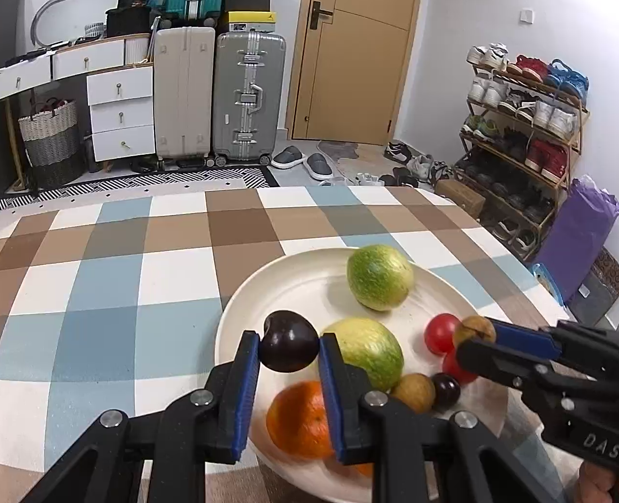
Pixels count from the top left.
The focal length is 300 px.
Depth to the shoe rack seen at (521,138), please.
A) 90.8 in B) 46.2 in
B)
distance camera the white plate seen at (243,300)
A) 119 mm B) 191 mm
B)
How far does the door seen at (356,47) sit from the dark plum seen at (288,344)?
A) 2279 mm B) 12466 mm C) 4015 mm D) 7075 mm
A)
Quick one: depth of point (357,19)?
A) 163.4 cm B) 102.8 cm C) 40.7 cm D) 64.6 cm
A)
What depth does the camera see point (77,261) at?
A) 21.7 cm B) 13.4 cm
A)
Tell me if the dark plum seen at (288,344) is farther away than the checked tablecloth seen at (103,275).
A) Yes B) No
B)
